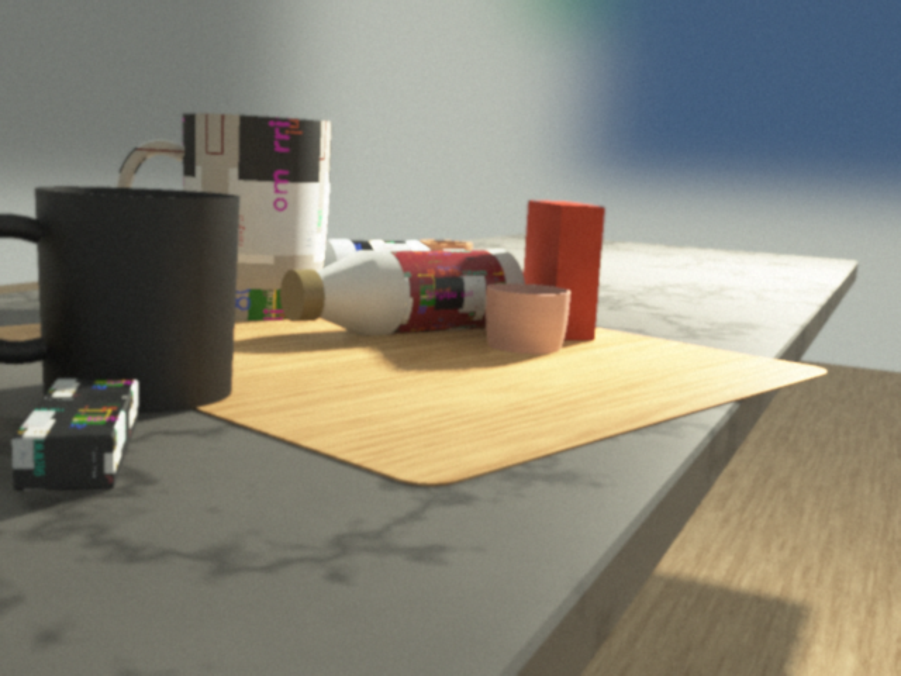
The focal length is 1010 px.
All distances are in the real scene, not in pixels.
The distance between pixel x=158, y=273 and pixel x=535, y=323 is 241 mm.
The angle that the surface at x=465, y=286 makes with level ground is 77 deg.
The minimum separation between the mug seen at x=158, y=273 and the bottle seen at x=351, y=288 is 100 mm.
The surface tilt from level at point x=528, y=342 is 80 deg.
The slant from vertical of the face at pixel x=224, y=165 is 1 deg.
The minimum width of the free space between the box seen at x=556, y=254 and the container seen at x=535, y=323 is 8 mm.
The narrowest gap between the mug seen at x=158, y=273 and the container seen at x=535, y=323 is 175 mm.
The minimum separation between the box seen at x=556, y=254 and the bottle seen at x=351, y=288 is 9 mm.
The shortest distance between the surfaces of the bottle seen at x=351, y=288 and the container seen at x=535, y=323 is 15 mm.
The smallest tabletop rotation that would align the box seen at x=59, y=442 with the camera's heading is 12 deg.
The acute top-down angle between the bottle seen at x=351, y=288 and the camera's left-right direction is 35 deg.
